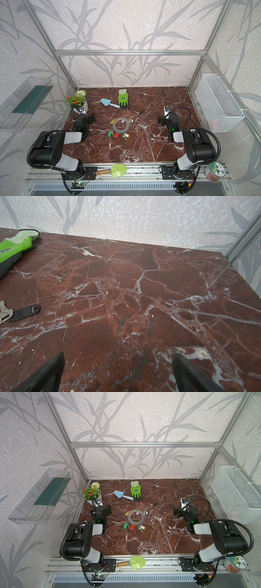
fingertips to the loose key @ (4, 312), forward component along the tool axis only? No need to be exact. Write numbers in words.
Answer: ten centimetres
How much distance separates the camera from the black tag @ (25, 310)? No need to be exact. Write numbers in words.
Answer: twenty centimetres
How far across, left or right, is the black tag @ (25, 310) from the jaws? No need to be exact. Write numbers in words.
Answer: left: seventeen centimetres
